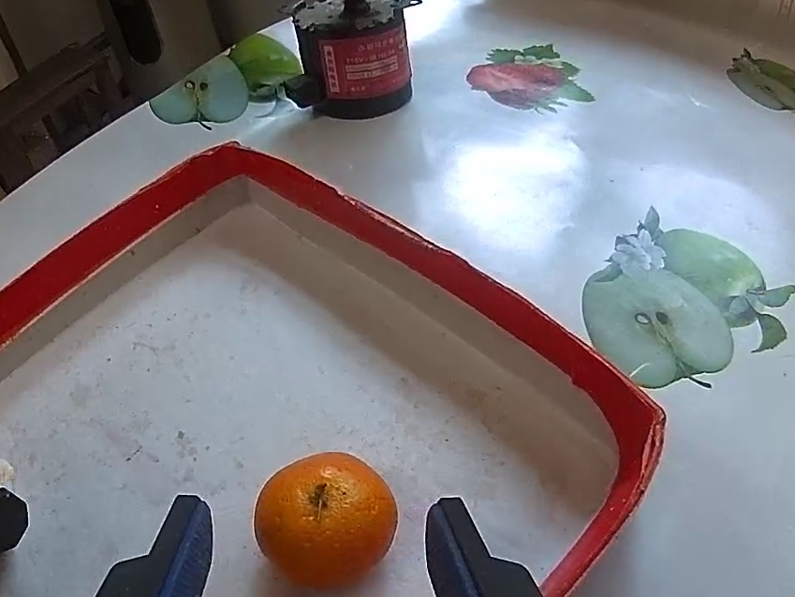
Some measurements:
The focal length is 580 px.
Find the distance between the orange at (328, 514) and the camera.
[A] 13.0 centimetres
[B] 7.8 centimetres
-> [A] 13.0 centimetres
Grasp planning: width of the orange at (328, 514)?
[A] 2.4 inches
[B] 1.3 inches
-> [B] 1.3 inches
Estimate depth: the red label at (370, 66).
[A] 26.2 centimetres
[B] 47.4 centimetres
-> [A] 26.2 centimetres
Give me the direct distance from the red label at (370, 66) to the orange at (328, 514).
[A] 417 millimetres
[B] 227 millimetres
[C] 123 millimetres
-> [B] 227 millimetres
